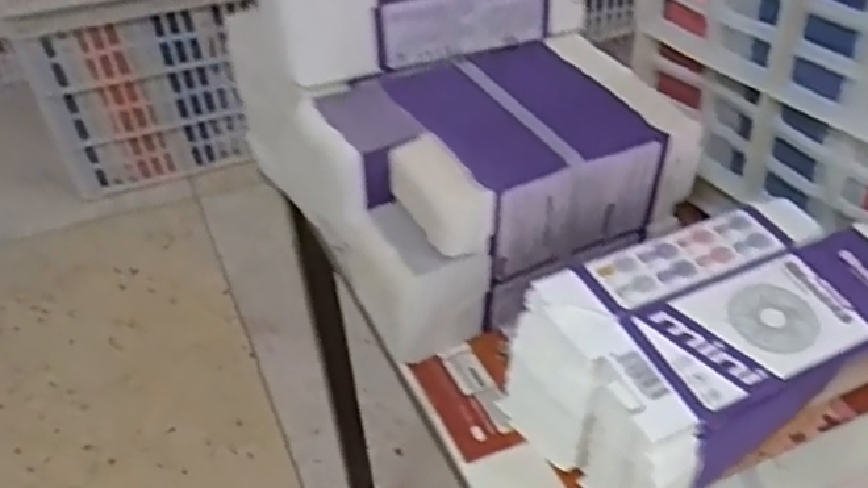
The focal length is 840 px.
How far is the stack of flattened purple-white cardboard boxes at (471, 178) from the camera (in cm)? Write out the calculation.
Edge pixels: (351, 281), (697, 122)
Actual size ≈ 26.2 cm
Size in pixels = √((697 - 351)² + (281 - 122)²) = 381 px
Distance from the camera = focal length · actual size / size in pixels = 840 · 26.2 / 381 = 57.8 cm
